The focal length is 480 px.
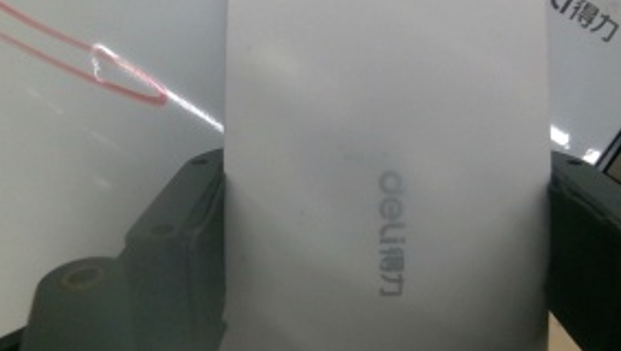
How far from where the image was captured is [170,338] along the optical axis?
0.074 metres

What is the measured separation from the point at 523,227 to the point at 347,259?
3.3 cm

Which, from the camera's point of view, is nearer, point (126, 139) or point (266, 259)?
point (266, 259)

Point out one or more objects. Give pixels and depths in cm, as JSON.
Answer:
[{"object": "white eraser", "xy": [382, 161], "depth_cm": 8.6}]

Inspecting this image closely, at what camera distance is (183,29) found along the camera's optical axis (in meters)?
0.120

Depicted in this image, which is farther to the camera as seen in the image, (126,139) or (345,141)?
(126,139)

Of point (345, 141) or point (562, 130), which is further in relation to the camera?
point (562, 130)

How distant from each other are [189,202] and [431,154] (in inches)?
1.69

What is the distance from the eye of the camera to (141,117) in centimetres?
12.2

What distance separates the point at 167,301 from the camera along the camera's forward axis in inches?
2.84

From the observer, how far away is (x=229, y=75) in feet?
0.293

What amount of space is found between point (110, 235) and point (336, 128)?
0.070 m

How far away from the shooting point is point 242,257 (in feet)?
0.290

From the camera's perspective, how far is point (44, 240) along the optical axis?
0.125 meters

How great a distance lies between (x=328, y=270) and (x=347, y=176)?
1.7 centimetres

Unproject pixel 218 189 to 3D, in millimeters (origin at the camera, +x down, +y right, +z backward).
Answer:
(2, -16, -86)

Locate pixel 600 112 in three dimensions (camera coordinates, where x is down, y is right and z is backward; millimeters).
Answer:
(-15, 68, -108)

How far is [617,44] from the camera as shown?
0.106 m
